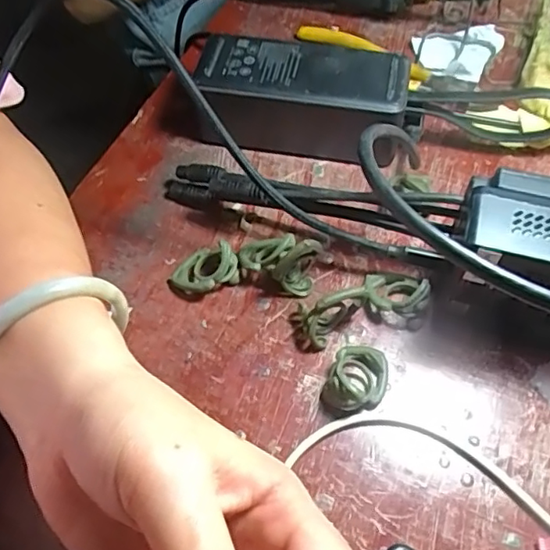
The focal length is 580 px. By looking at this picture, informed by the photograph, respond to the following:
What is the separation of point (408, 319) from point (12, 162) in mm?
227

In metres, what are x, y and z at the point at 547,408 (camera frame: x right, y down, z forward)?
(0.135, 0.066, 0.286)

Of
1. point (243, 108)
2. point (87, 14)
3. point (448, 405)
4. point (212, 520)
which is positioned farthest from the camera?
point (87, 14)

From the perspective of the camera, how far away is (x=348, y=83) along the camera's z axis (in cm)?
33.8

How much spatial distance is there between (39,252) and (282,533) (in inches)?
6.41

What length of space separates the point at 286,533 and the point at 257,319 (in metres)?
0.148

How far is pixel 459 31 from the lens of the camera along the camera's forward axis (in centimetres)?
43.9

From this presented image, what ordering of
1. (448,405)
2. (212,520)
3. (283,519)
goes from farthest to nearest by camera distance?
(448,405), (283,519), (212,520)

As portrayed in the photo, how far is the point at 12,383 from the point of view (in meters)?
0.227

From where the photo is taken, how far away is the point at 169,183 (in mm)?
367

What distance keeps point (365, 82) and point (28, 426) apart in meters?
0.254

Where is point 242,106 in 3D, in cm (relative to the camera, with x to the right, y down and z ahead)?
(-2.0, -10.3, 35.3)

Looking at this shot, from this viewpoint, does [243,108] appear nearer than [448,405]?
No

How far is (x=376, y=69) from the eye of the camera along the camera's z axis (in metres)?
0.342

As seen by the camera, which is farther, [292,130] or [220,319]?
[292,130]

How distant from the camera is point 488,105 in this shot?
0.393m

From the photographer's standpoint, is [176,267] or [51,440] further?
[176,267]

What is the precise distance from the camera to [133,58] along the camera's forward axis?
0.725m

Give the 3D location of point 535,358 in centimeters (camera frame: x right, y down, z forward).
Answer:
(13.5, 4.4, 29.9)

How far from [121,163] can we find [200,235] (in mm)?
80

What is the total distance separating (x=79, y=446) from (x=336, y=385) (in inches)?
5.21

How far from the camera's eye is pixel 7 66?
0.310 metres

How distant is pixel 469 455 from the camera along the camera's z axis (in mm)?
274
